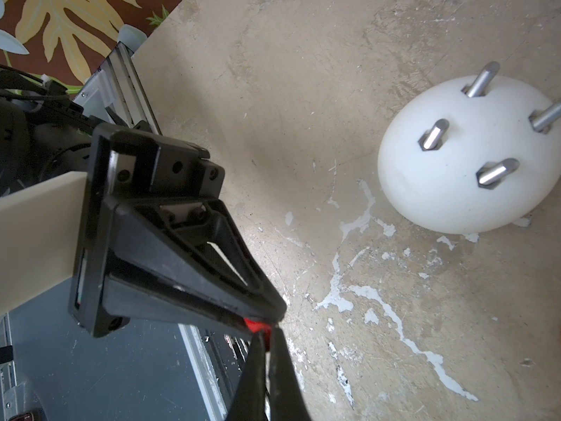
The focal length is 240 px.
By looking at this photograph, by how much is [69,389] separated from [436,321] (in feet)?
1.92

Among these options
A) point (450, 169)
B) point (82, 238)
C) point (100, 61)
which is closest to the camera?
point (82, 238)

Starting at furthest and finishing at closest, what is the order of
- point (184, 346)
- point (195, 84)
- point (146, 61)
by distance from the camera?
point (146, 61) → point (195, 84) → point (184, 346)

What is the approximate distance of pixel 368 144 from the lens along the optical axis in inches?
11.67

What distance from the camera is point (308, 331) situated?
289mm

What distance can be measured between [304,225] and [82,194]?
0.24 meters

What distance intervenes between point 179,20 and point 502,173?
20.86 inches

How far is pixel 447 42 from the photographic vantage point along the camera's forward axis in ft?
0.94

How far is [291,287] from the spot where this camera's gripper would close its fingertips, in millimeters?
212

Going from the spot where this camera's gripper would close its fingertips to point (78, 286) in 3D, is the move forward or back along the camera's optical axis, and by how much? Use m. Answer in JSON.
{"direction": "forward", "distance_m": 0.022}

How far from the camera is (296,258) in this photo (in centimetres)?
30.5

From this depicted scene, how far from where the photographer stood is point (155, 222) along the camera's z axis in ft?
0.35

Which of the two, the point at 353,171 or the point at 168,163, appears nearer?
the point at 168,163

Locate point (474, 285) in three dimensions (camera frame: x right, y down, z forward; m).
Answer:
(0.190, 0.069, 0.248)

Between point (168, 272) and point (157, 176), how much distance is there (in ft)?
0.16

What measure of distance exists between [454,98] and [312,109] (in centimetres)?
18.0

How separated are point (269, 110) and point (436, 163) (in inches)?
9.41

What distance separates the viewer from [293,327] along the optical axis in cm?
29.5

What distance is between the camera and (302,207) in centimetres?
31.1

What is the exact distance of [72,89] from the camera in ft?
1.61

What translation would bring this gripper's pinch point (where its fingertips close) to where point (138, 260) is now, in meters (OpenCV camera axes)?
(-0.058, -0.029, 0.007)

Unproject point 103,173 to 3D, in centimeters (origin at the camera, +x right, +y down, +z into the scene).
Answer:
(-8.7, -1.7, 11.0)

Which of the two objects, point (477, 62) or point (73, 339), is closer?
point (477, 62)

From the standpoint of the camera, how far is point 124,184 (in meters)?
0.11

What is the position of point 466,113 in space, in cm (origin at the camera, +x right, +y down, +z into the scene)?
(12.2, -5.9, 16.5)

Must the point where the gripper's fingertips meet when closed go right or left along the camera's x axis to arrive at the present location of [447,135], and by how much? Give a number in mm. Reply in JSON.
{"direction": "right", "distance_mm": 118}

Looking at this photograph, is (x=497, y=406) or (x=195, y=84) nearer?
(x=497, y=406)
